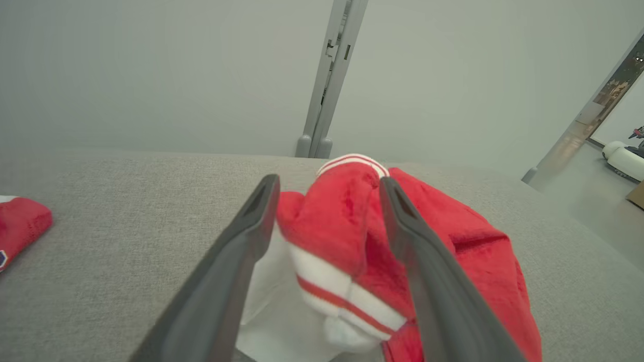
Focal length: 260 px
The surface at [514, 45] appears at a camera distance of 70.0 centimeters.
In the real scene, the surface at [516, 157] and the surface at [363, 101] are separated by 75.2 centimeters, point to point.
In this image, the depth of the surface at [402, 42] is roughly 63.1 centimeters.
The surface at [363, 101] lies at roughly 71.1 centimeters from the camera.
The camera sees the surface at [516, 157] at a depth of 101.7 centimeters.
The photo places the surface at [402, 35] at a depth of 61.9 centimeters.
